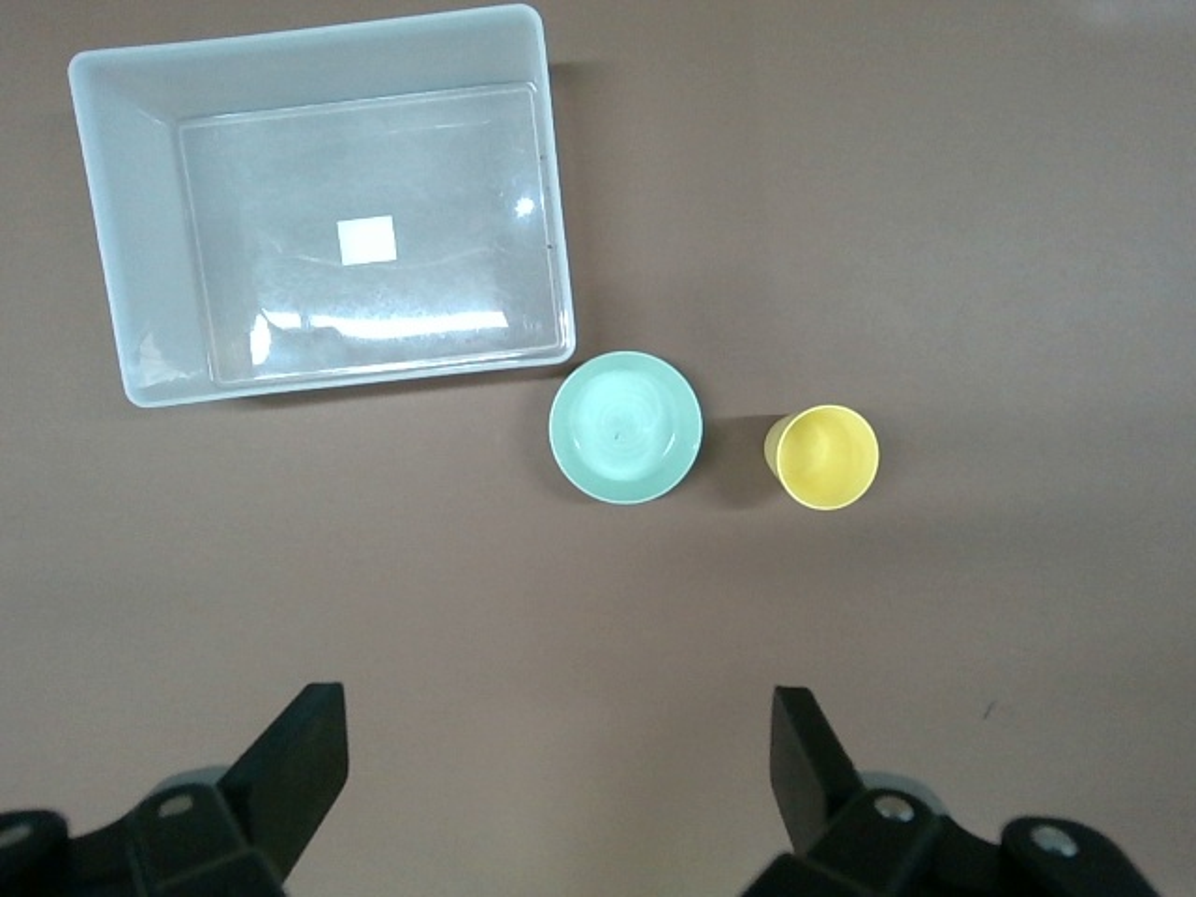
Left or right: which direction should I push the cup to close its gap with the photo's centre line?
Options: left | right
left
Which edge of the photo, right or left, is the cup farther from?
Options: left | right
left
